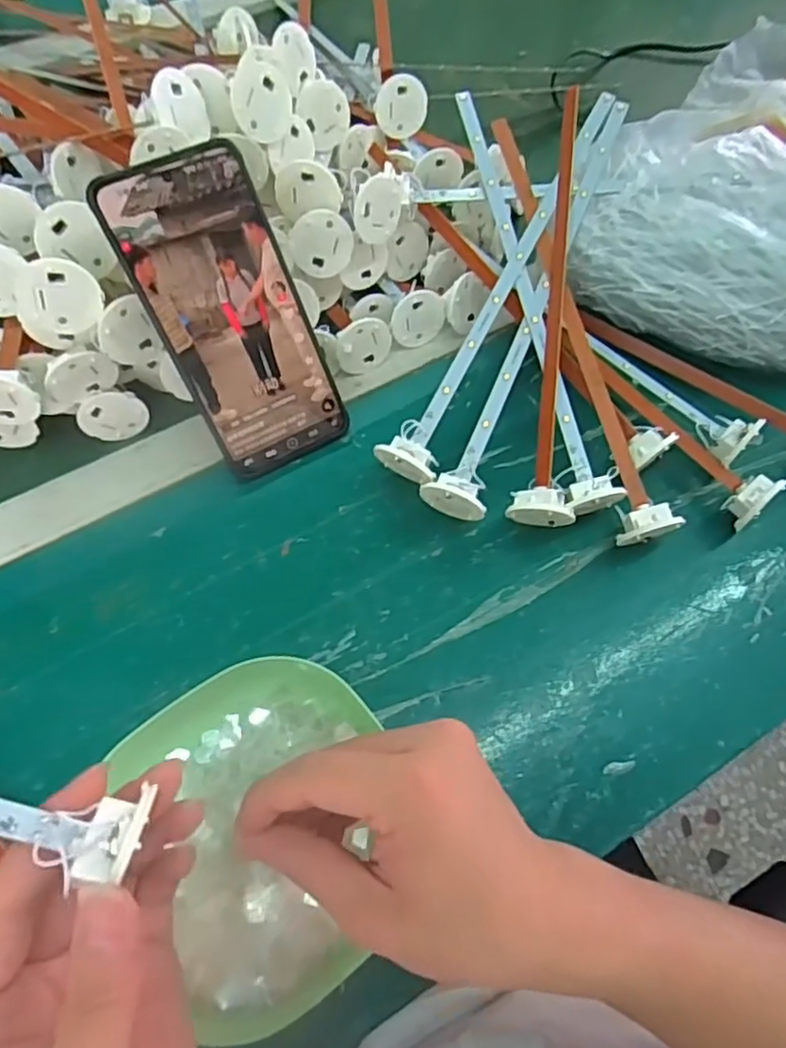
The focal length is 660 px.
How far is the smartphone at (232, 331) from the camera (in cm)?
36.3
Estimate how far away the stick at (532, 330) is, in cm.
40.4
